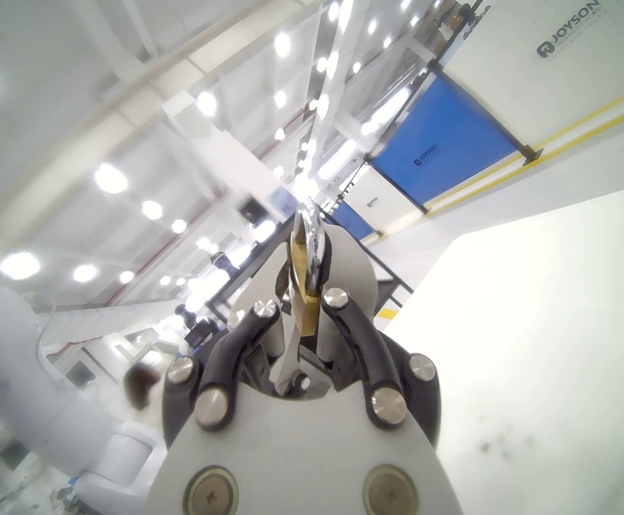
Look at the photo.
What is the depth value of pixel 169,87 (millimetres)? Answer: The depth is 3005 millimetres.
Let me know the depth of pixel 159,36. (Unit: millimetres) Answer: 2824 millimetres, roughly.
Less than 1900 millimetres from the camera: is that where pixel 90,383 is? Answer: No.
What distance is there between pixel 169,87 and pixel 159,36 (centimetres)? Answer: Looks like 63.5 centimetres.
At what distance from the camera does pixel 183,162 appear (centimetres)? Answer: Approximately 438.2 centimetres.
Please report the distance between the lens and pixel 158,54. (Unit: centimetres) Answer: Approximately 299.0 centimetres.
